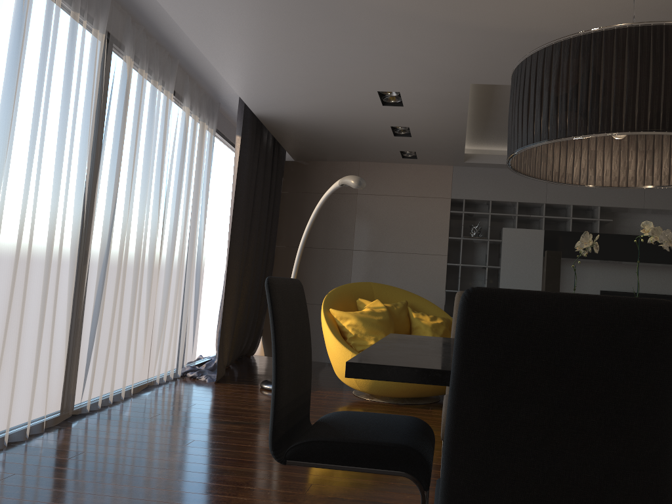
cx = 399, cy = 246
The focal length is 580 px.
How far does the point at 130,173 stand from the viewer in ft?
13.3

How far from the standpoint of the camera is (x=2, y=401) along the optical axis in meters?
2.92

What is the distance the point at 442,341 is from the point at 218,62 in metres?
2.98

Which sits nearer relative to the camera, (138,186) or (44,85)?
(44,85)

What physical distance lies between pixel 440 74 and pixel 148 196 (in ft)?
7.85

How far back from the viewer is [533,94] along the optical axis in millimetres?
1769

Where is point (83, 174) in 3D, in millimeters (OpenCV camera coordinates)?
(-1884, -425, 3438)

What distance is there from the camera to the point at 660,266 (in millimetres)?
7087

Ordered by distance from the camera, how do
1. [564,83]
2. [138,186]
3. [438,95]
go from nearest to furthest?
[564,83]
[138,186]
[438,95]

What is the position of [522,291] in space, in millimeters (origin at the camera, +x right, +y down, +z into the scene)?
(212, 77, 995)

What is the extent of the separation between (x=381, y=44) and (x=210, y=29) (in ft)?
3.55

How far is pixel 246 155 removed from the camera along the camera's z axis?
223 inches

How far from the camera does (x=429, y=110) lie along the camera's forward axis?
4.97 m

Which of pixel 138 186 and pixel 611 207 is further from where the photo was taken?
pixel 611 207

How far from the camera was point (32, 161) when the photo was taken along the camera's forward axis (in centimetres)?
296

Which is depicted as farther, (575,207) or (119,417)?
(575,207)

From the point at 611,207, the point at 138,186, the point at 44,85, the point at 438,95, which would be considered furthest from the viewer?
the point at 611,207

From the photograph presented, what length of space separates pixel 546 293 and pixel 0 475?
276 cm

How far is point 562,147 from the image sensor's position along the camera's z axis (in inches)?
69.9

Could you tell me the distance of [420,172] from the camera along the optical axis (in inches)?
279

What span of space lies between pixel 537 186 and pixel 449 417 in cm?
620

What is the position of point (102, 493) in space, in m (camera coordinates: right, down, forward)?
(-1.27, 1.05, 2.46)

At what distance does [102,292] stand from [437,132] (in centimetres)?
328
